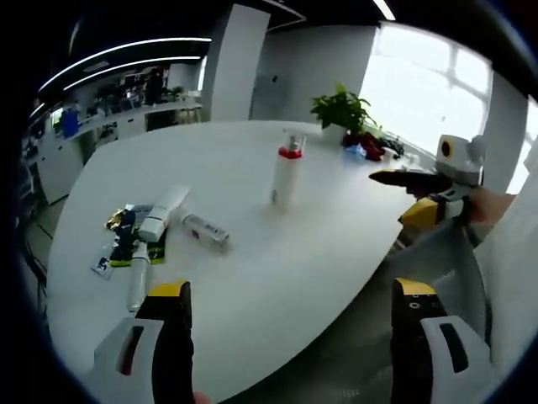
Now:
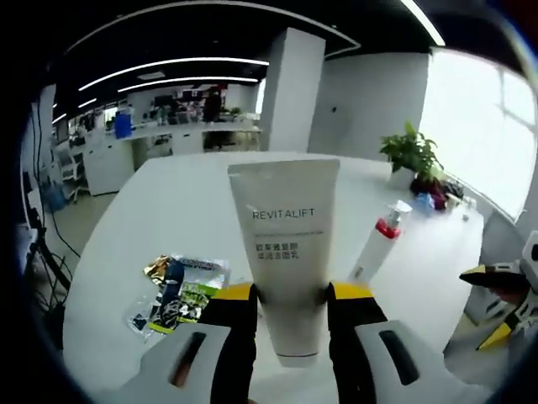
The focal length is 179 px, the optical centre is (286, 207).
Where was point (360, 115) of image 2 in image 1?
[300, 84]
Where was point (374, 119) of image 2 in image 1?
[314, 86]
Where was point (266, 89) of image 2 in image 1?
[208, 66]
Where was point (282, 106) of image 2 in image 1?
[222, 80]
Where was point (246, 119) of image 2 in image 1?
[188, 97]
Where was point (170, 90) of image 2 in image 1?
[113, 78]
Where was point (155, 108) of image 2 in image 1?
[98, 100]
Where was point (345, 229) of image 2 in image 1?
[270, 172]
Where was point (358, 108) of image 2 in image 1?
[299, 78]
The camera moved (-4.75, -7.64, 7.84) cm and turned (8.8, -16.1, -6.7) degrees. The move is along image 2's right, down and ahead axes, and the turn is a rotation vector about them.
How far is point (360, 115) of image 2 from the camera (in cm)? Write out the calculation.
In image 1: (300, 84)
Lens distortion: too large to triangulate
Estimated depth ≈ 244.3 cm
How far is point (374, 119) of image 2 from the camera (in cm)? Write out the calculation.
In image 1: (314, 86)
Lens distortion: too large to triangulate
Estimated depth ≈ 224.3 cm
